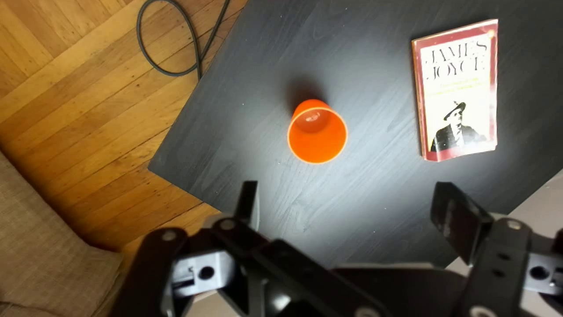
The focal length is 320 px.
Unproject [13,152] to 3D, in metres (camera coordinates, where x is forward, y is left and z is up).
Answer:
(1.099, 0.920, 0.025)

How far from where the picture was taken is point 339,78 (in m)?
0.463

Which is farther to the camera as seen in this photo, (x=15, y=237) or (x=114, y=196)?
(x=114, y=196)

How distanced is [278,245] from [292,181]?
0.435 metres

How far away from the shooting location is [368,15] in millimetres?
429

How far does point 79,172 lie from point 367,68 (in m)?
1.086

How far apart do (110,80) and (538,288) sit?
1.127 meters

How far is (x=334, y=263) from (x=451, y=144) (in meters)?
0.291

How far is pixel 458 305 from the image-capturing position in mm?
72

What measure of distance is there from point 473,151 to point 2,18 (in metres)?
1.253

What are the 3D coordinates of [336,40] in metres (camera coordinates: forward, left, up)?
(0.442, -0.071, 0.163)

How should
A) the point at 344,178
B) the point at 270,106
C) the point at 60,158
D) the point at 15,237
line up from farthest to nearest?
the point at 60,158 > the point at 15,237 > the point at 344,178 > the point at 270,106

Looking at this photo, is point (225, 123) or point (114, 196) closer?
point (225, 123)

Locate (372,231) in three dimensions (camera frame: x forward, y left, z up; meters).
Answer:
(0.569, -0.155, -0.127)

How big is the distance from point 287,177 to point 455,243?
15.53 inches

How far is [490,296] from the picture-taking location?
0.241 ft

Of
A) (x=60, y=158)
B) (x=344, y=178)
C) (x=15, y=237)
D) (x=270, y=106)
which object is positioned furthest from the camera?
(x=60, y=158)

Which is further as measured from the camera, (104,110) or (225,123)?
(104,110)

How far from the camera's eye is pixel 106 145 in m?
1.091

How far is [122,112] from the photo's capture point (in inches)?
41.12

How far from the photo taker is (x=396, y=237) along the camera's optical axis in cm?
57.3

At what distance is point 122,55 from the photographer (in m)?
0.973

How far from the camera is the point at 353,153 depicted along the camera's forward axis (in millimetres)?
510
